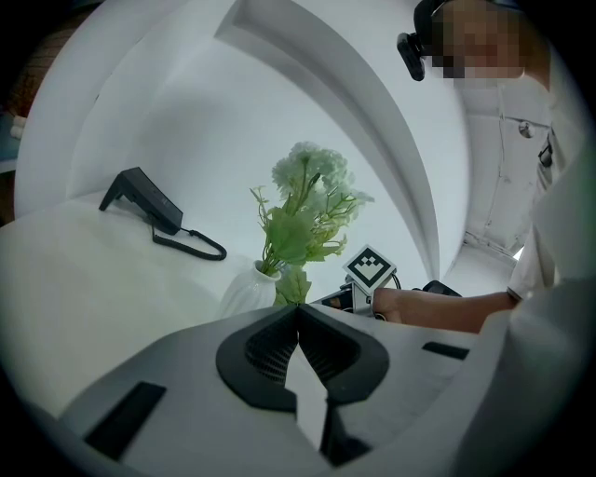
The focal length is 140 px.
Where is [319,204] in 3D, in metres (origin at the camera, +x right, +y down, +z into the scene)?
(0.026, -0.037, 0.160)

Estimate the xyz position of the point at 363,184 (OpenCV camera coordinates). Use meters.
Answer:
(0.302, -0.234, 0.585)

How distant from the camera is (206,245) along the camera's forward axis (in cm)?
34.0

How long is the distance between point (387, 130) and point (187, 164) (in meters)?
0.763

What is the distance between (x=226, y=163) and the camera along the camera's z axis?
1.182 ft

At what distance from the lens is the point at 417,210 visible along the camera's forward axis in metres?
0.859

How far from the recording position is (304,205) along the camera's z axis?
15.7cm

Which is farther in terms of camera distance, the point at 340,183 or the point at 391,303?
the point at 391,303

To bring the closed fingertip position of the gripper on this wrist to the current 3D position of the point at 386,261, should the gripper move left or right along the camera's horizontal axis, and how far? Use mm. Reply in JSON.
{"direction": "right", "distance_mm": 135}

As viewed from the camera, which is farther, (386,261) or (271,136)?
(271,136)

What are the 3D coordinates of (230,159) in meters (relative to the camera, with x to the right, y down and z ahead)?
(-0.196, -0.225, 0.361)

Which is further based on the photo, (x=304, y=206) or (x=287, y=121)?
(x=287, y=121)

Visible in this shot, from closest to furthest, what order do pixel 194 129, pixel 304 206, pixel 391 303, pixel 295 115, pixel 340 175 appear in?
1. pixel 340 175
2. pixel 304 206
3. pixel 391 303
4. pixel 194 129
5. pixel 295 115

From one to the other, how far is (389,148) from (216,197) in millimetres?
788

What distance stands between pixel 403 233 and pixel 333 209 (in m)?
1.048

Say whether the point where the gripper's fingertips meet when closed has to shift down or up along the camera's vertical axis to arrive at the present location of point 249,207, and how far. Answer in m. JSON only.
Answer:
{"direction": "up", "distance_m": 0.147}

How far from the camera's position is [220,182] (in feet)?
1.222

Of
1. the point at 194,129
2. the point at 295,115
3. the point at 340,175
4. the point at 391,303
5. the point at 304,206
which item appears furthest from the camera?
the point at 295,115

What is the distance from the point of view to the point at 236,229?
1.453 ft

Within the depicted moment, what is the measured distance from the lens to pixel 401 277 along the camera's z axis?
1.222 meters

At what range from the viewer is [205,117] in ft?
0.930

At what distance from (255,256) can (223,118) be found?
45.6cm

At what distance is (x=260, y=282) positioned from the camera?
0.147 m

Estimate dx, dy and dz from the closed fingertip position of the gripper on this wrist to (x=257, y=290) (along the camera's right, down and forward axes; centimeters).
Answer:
(-5.1, 0.6, 3.5)

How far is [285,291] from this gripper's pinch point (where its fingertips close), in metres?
0.167

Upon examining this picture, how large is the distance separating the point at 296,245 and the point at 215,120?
1.437 ft

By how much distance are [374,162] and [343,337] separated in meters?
0.724
